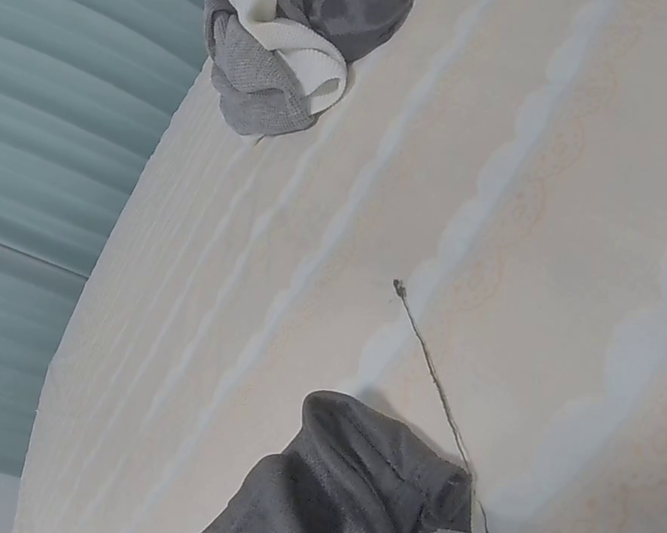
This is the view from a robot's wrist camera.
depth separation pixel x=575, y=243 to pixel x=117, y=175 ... 49 inches
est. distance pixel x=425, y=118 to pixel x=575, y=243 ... 4 inches
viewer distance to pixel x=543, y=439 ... 4 inches
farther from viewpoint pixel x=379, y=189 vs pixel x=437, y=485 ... pixel x=379, y=189
